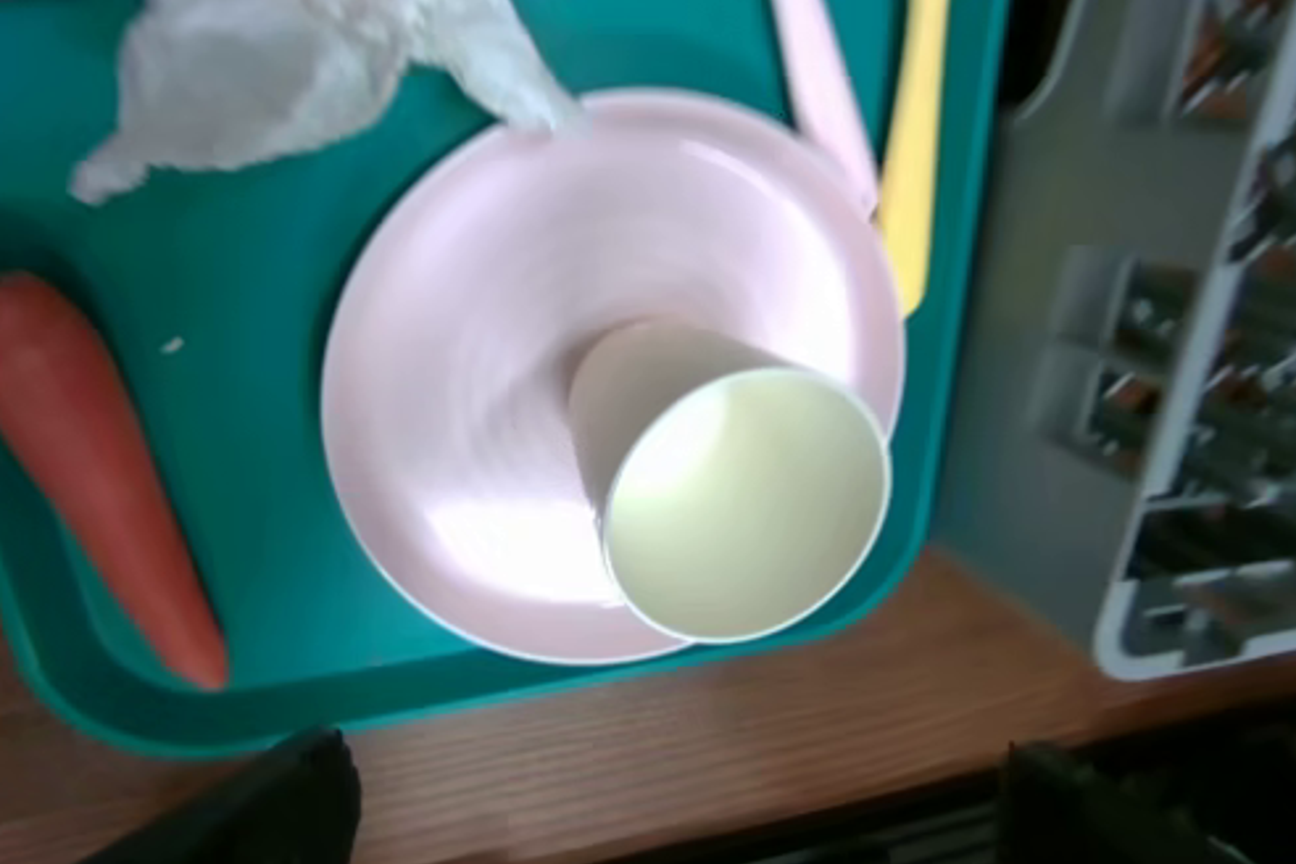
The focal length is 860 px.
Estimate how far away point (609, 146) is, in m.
0.241
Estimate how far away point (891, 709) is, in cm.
39.5
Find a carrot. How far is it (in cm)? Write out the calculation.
Position in the image: (25, 346)
Edges: (56, 510), (146, 446)
Size in pixels = sqrt((146 - 56)**2 + (510 - 446)**2) = 110 px
Physical size ~ 2.8 cm
Distance = focal length * physical size / size in pixels = 860 * 2.8 / 110 = 21.9 cm
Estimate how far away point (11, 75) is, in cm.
20.1
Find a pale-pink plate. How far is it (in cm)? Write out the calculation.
Position in the image: (667, 214)
Edges: (393, 581), (805, 143)
Size in pixels = sqrt((805 - 393)**2 + (581 - 143)**2) = 601 px
Physical size ~ 18.2 cm
Distance = focal length * physical size / size in pixels = 860 * 18.2 / 601 = 26.0 cm
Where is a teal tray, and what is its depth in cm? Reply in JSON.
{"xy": [206, 264], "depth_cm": 23.0}
